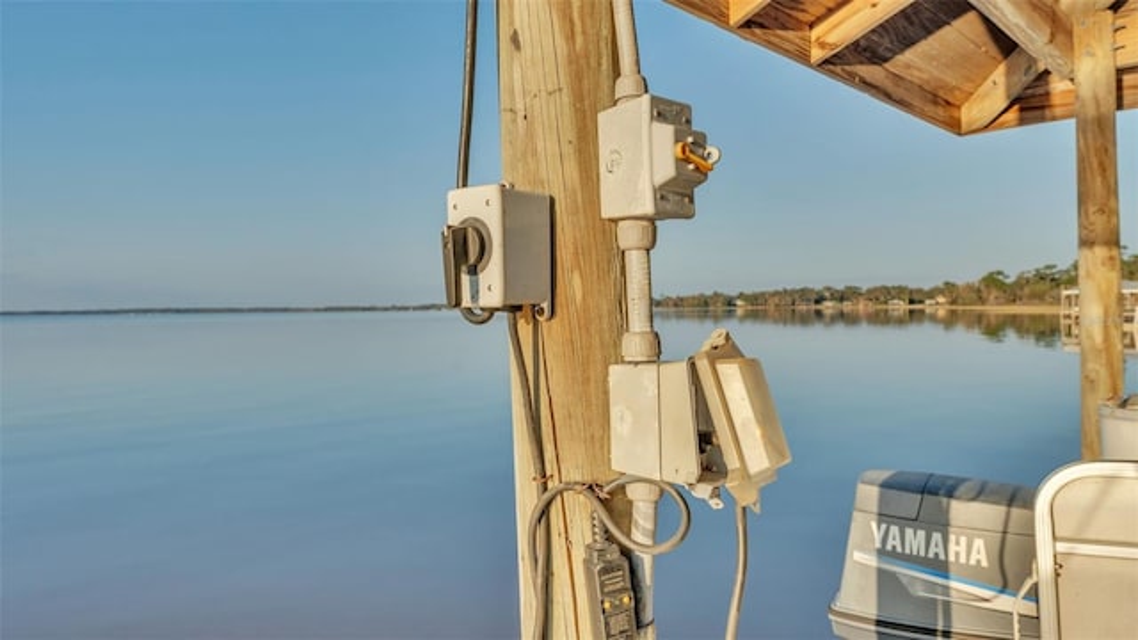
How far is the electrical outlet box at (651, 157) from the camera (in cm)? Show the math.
Opposite edges: (656, 95), (656, 220)
Physical span ≈ 14.1 cm
Apparent span = 220 − 95 = 125 px
Focal length ≈ 720 px
Distance from the camera = focal length × physical span / apparent span = 720 × 14.1 / 125 = 81.2 cm
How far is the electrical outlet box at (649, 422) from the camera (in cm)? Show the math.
Opposite edges: (658, 362), (658, 480)
Physical span ≈ 13.1 cm
Apparent span = 480 − 362 = 118 px
Distance from the camera = focal length × physical span / apparent span = 720 × 13.1 / 118 = 79.9 cm
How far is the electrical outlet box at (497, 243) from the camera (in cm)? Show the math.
Opposite edges: (497, 183), (497, 311)
Physical span ≈ 15.0 cm
Apparent span = 311 − 183 = 128 px
Distance from the camera = focal length × physical span / apparent span = 720 × 15.0 / 128 = 84.4 cm
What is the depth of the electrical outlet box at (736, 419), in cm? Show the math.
Opposite edges: (712, 332), (757, 511)
Physical span ≈ 19.9 cm
Apparent span = √((757 − 712)² + (511 − 332)²) = 185 px
Distance from the camera = focal length × physical span / apparent span = 720 × 19.9 / 185 = 77.4 cm
